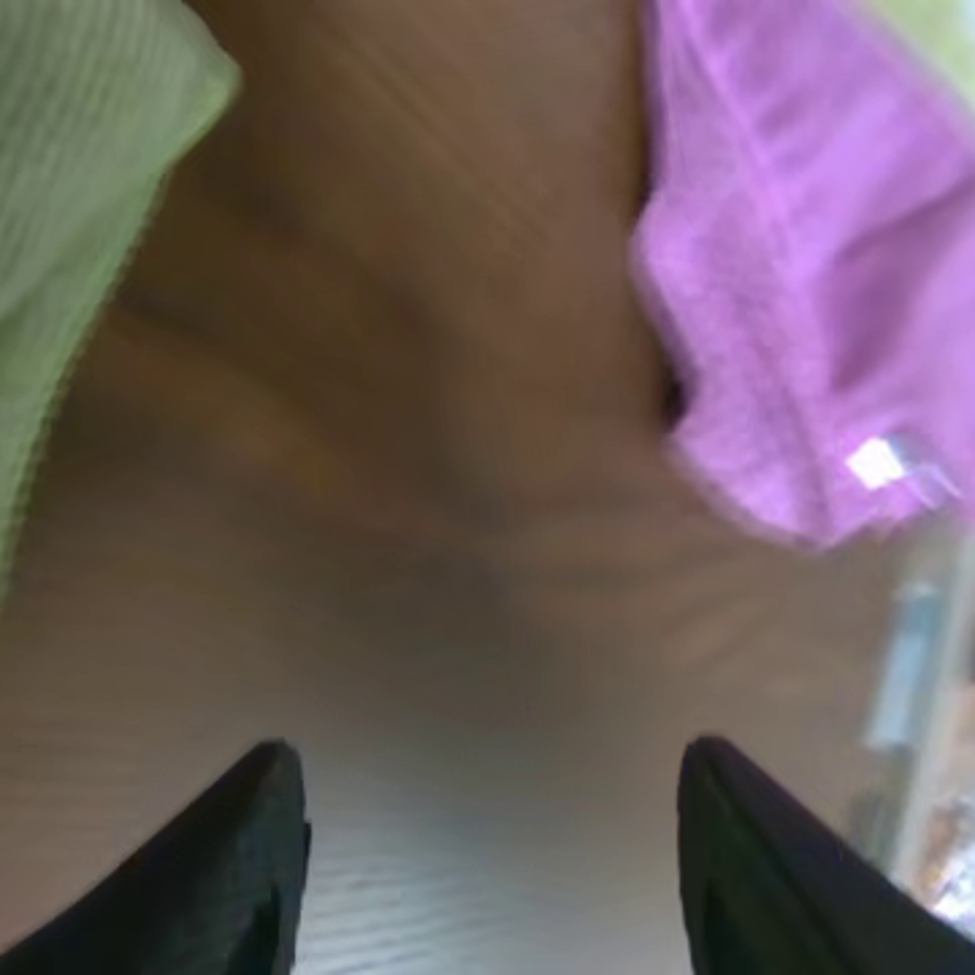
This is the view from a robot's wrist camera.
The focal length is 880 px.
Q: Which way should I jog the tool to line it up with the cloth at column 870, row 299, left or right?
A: Should be right.
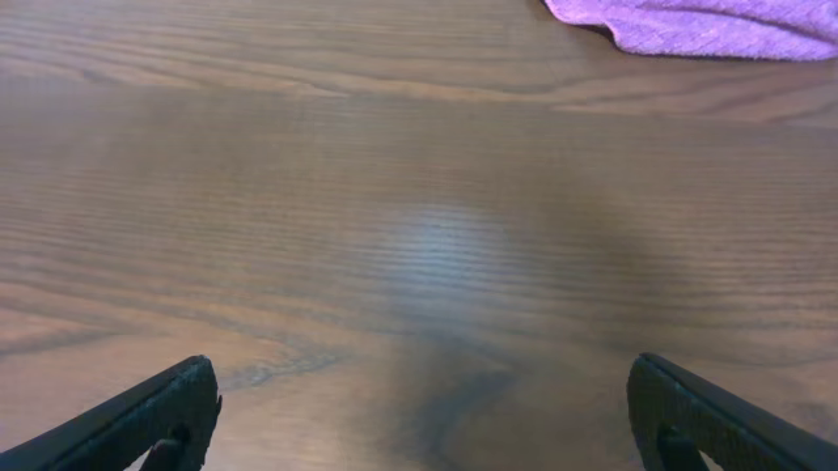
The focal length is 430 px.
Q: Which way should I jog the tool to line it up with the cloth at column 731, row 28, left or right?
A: Should be right.
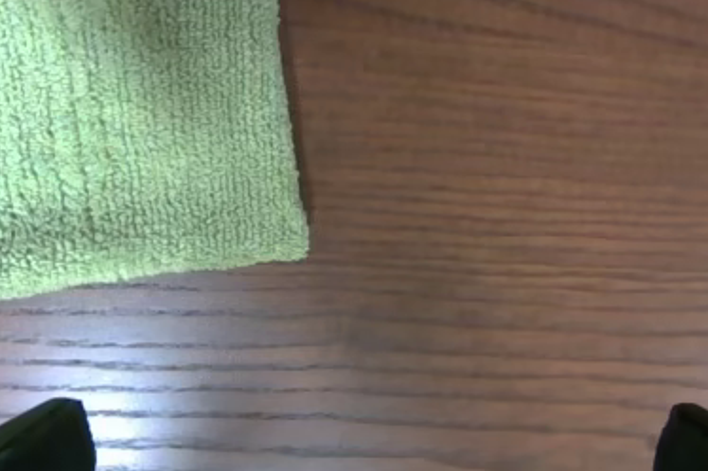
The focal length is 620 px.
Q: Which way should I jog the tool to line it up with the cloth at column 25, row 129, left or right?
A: Should be left.
